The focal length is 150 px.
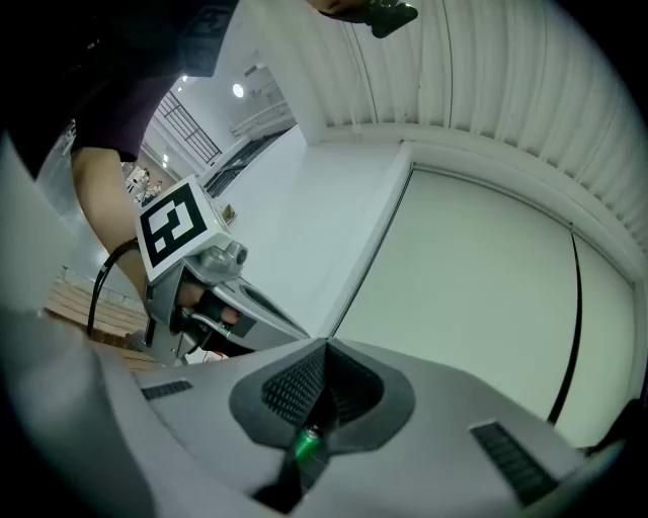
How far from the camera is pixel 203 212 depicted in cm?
8.6

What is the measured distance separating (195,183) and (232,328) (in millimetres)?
114

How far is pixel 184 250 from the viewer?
0.248 feet

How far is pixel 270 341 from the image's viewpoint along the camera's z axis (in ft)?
0.362

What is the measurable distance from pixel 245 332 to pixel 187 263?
0.063m

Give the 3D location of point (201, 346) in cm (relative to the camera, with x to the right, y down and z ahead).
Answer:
(-10.7, 7.7, 10.0)

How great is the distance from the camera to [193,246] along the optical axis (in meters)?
0.078

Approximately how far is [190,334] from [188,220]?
0.300 ft

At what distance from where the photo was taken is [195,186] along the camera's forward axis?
0.293ft

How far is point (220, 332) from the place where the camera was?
3.69 inches

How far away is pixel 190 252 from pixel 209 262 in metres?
0.019

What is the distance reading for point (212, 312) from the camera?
0.094 metres

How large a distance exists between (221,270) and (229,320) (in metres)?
0.041

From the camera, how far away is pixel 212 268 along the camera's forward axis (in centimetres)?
10.0

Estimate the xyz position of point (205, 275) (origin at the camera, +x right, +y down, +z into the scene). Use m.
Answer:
(-0.081, 0.012, 0.088)

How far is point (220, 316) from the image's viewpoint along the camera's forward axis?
0.313 feet

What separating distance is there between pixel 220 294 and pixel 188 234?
0.046 metres

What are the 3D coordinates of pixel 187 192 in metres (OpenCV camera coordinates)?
(-0.101, -0.048, 0.085)
